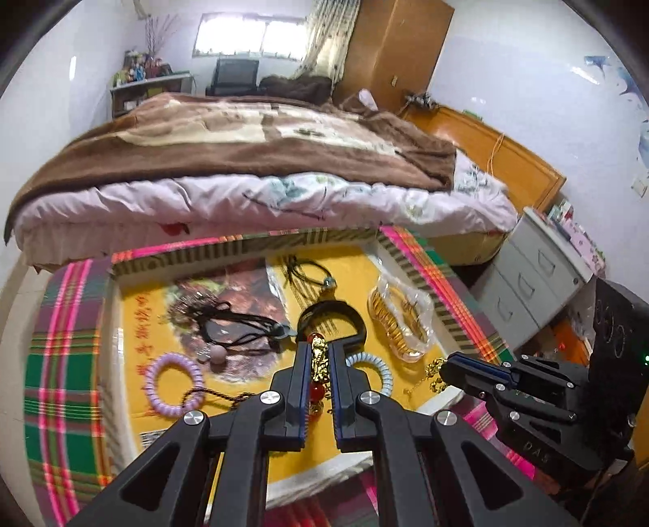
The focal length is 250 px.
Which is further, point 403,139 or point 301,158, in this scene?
point 403,139

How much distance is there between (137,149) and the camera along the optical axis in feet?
1.614

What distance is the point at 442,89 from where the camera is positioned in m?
1.414

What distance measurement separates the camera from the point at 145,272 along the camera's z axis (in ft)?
0.686

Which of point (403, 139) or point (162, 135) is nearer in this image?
point (162, 135)

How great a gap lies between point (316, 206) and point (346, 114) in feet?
4.539

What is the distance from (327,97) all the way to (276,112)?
4.048 ft

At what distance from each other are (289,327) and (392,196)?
1.826 feet

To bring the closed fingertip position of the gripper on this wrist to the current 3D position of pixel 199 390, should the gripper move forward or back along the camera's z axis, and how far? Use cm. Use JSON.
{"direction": "forward", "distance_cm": 2.9}

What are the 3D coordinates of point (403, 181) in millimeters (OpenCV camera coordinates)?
(276, -344, 757)

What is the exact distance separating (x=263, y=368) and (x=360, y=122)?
168.6 cm

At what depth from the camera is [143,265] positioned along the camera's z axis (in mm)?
205

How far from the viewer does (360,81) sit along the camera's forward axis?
1624 millimetres

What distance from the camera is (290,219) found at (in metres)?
0.536

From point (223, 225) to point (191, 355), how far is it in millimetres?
381

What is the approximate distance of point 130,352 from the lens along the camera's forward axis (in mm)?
166

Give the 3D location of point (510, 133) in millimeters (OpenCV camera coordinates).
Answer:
(1187, -945, 1005)

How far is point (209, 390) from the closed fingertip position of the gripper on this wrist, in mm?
104

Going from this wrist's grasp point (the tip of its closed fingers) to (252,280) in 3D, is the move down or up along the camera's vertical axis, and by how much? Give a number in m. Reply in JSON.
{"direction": "up", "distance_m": 0.038}

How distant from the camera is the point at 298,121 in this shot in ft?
3.501

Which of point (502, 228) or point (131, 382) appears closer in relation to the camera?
point (131, 382)

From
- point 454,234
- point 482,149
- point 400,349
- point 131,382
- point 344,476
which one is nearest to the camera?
point 344,476

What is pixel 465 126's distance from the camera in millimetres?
1257

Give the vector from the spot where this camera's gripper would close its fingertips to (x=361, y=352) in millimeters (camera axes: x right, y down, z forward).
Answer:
(36, 28, 91)

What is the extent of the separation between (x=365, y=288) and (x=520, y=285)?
0.928 meters

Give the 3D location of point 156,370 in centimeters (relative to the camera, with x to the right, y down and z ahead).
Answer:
(-13.2, 6.9, 16.0)

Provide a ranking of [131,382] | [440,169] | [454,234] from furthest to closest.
[440,169], [454,234], [131,382]
